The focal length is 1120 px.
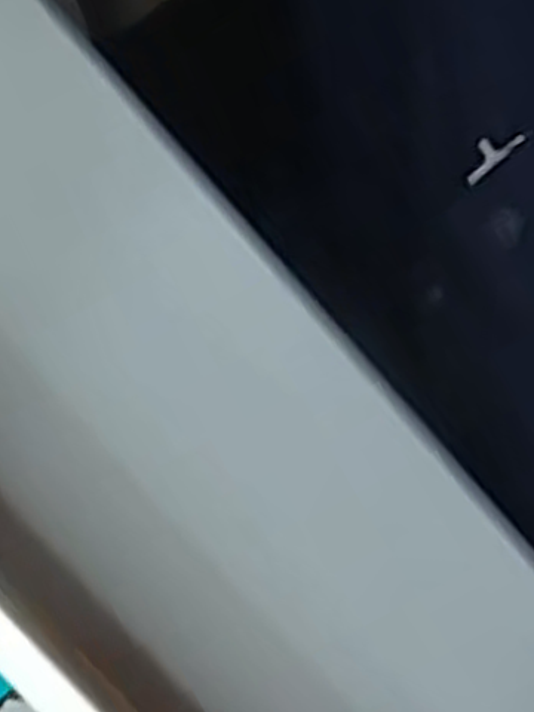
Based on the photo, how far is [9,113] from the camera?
350 millimetres

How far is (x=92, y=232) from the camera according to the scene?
35.6cm

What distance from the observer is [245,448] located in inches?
14.53

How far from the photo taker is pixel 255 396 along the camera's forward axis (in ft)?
1.21

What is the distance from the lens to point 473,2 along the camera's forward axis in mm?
275

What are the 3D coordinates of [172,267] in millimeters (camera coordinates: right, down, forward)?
(-31, -28, 362)

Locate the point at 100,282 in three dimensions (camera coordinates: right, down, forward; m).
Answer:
(-0.054, -0.023, 0.358)

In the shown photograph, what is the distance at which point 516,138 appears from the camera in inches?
10.67

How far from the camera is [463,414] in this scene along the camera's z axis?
15.35 inches

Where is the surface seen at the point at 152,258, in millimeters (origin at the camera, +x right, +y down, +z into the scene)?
(-37, -31, 360)

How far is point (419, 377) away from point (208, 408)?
9.3 centimetres

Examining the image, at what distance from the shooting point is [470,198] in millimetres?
296

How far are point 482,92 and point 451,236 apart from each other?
1.87 inches

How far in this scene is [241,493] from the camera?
0.37 m
